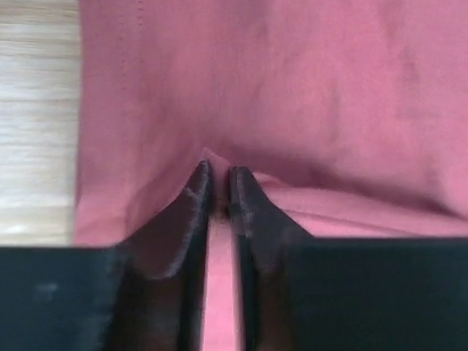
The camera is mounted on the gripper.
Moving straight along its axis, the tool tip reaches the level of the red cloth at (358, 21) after 5.8 centimetres.
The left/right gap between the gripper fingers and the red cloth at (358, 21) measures 5.2 centimetres right.
